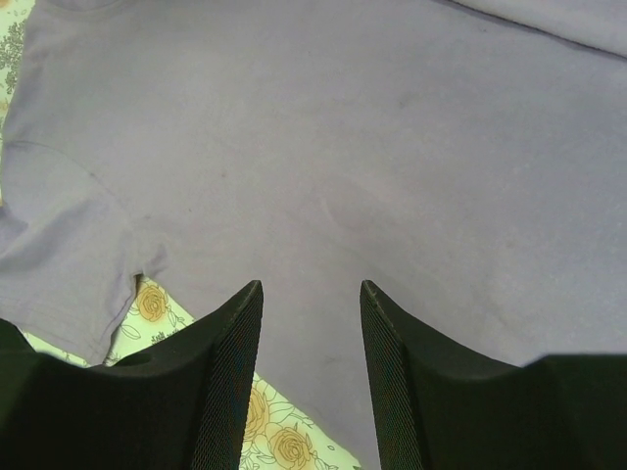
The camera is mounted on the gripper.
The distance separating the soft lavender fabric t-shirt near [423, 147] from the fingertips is 125 mm.
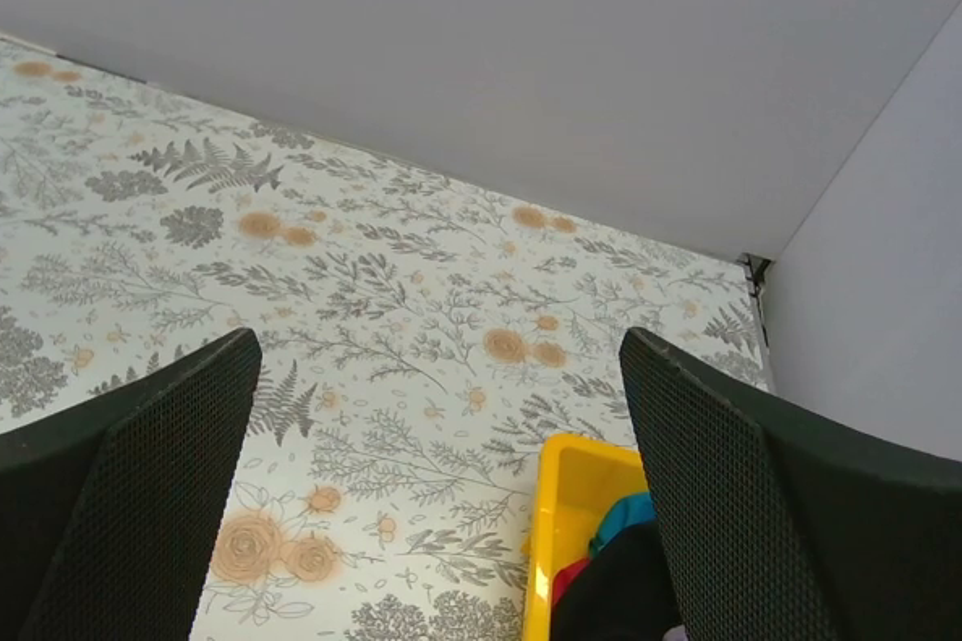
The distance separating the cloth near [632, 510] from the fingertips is 308 mm.
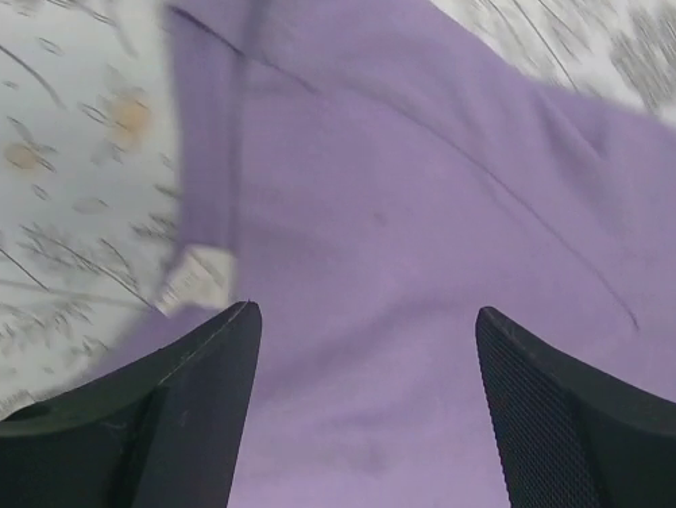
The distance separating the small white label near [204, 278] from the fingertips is 101 mm.
